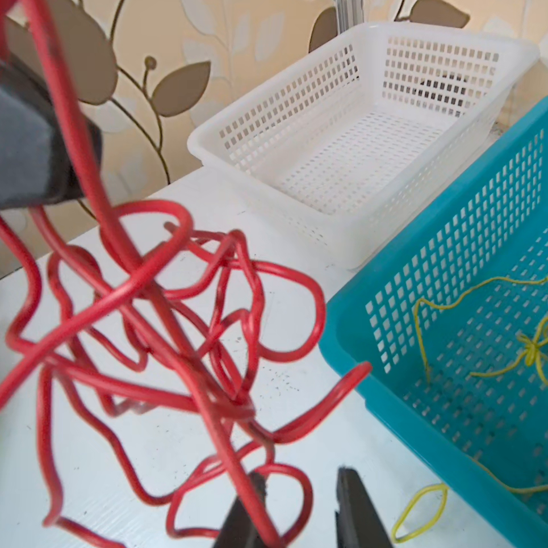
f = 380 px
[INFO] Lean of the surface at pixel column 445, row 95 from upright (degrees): 15°
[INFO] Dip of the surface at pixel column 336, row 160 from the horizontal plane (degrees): 0°
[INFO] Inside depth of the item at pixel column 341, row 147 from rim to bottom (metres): 0.101 metres
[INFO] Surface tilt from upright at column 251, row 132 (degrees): 13°
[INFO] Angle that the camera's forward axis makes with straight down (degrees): 43°
